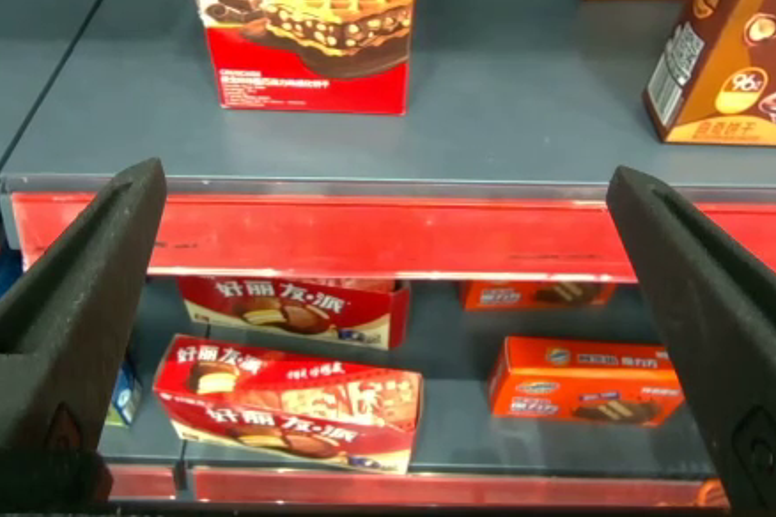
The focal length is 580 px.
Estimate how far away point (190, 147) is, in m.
0.308
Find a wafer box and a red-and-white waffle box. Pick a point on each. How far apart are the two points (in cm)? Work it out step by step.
Wafer box: pixel (562, 378), depth: about 59.0 cm
Red-and-white waffle box: pixel (349, 312), depth: about 64.8 cm
Difference across the image: about 22.5 cm
Depth difference = 64.8 - 59.0 = 5.8 cm
Straight-line distance = sqrt(difference across the image^2 + depth difference^2) = sqrt(22.5^2 + 5.8^2) = 23.2 cm
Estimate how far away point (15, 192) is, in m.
0.288
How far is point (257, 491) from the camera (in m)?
0.596
